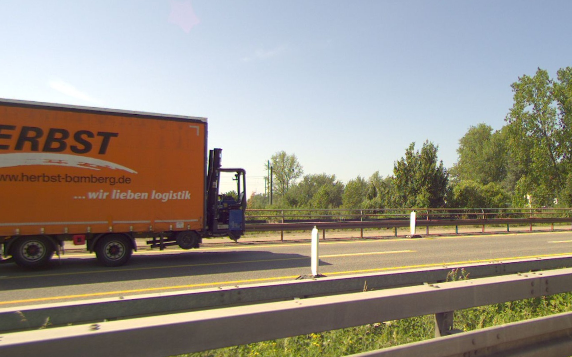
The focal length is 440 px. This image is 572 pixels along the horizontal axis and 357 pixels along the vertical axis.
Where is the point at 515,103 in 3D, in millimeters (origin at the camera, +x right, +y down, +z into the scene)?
(29906, -9494, 54398)

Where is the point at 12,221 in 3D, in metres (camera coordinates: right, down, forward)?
(-6.55, 1.01, 11.47)

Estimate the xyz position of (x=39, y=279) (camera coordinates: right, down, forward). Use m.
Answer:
(-5.56, 2.24, 10.70)

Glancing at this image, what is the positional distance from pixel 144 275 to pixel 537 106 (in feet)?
186

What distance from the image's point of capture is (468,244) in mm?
16120

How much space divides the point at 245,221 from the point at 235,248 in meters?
1.92

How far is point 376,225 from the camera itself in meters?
25.0

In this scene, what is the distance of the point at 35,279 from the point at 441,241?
13670 millimetres

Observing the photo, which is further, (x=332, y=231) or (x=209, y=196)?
(x=332, y=231)

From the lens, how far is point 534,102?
176 ft

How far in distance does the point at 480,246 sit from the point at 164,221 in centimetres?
1121

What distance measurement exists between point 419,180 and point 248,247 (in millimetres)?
19318

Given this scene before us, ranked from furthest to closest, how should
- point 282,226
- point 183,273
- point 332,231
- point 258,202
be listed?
point 332,231 > point 282,226 > point 258,202 > point 183,273

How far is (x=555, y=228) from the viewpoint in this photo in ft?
76.5

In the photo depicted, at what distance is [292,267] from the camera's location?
450 inches

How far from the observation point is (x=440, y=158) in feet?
105

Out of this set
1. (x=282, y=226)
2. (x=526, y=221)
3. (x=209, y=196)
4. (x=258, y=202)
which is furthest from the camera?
(x=526, y=221)

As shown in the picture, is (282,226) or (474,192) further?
(474,192)

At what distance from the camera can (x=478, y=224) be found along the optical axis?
26.0 m

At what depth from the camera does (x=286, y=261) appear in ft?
41.5

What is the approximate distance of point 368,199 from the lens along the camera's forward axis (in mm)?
77678

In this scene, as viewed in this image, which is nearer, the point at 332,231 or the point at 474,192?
the point at 332,231

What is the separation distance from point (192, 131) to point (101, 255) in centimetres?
457
